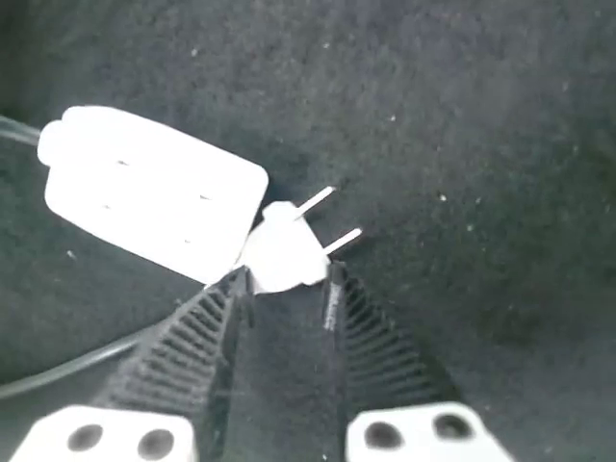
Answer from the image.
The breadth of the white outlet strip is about 3.4 cm.
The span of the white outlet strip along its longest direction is 5.7 cm.
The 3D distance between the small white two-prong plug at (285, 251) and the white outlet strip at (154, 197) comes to 3.6 cm.
